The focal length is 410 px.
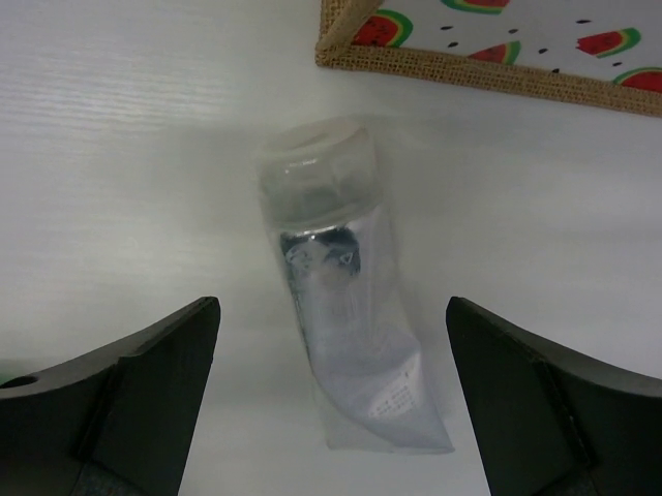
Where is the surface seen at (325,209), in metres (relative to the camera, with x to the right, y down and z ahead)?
(-0.003, -0.015, 0.142)

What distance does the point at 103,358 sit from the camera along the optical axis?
89 millimetres

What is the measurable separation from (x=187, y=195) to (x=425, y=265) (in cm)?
12.3

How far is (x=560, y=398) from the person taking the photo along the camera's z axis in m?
0.074

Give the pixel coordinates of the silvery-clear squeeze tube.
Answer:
(352, 341)

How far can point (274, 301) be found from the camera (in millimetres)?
206

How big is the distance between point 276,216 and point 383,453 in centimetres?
19.6

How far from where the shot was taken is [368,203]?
0.489ft

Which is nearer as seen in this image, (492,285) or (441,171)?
(441,171)

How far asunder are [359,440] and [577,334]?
155 millimetres

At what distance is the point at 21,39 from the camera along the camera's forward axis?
145mm

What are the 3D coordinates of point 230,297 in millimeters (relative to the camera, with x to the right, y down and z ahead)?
(-52, 22, 200)

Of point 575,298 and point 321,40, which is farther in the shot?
point 575,298

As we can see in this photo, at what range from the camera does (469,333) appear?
12.5cm

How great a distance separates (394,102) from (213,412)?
0.621 ft

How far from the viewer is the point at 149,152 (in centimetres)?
16.7

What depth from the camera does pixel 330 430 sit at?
9.70 inches

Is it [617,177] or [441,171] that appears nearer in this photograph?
[441,171]
